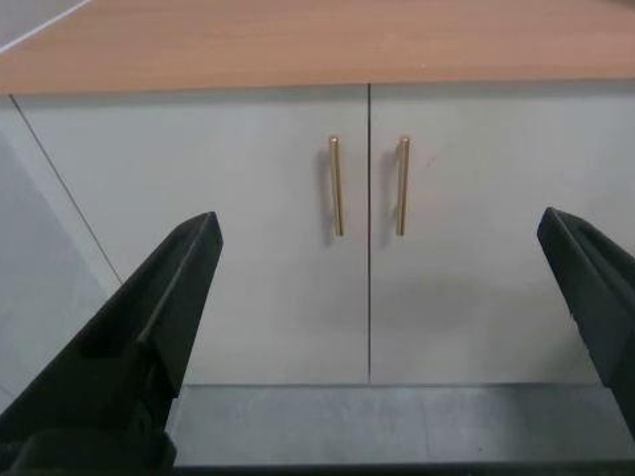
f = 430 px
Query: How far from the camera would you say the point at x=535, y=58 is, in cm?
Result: Approximately 39.4 cm
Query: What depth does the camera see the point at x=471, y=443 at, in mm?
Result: Approximately 848 mm
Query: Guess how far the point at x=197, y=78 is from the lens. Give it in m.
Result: Approximately 0.421 m
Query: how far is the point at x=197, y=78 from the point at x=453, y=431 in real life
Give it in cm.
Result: Approximately 80.7 cm
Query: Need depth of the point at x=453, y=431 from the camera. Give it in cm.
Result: Approximately 86.7 cm
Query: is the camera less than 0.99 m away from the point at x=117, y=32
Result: Yes
